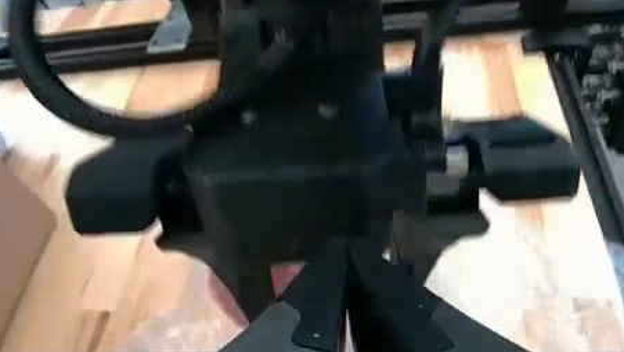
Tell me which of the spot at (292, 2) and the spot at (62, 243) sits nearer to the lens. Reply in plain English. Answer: It looks like the spot at (292, 2) is nearer.
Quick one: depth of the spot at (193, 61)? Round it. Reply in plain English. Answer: I'd estimate 50 cm.
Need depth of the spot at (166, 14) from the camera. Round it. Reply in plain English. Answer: 56 cm, roughly.
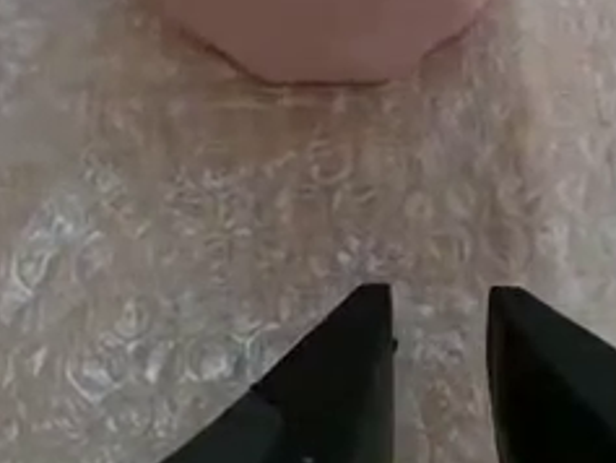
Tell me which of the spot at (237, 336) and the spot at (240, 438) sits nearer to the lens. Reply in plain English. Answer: It looks like the spot at (240, 438) is nearer.
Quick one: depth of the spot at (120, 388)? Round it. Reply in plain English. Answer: I'd estimate 14 cm.
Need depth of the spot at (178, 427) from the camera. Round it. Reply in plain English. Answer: 14 cm, roughly.
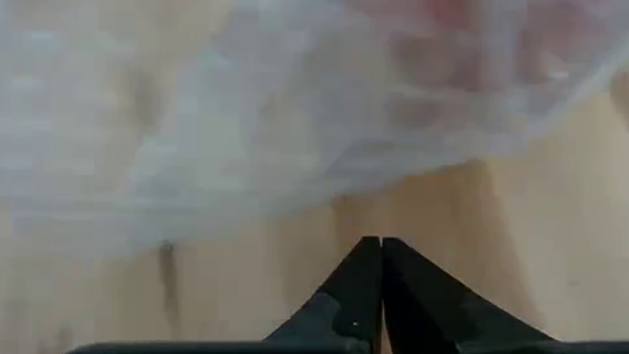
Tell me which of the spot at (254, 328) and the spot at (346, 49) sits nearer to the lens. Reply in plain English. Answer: It looks like the spot at (254, 328) is nearer.
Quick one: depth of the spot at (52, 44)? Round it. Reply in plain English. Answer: I'd estimate 17 cm.
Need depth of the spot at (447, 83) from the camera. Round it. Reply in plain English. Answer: 14 cm, roughly.
